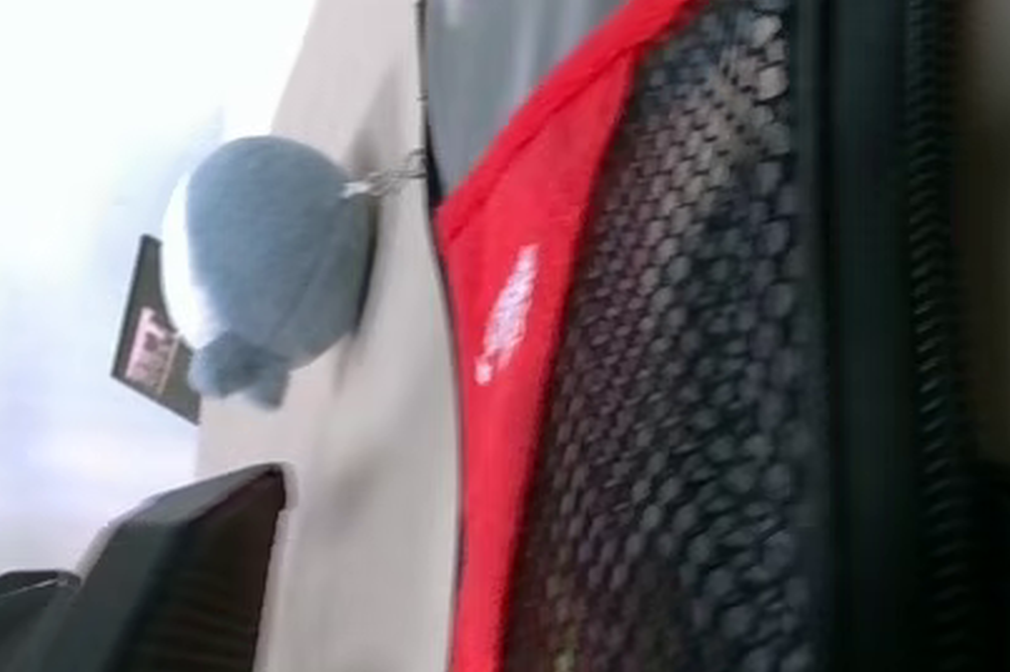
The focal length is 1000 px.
Is the fluffy ball more than 0.14 m in width? Yes or no?
Answer:
No
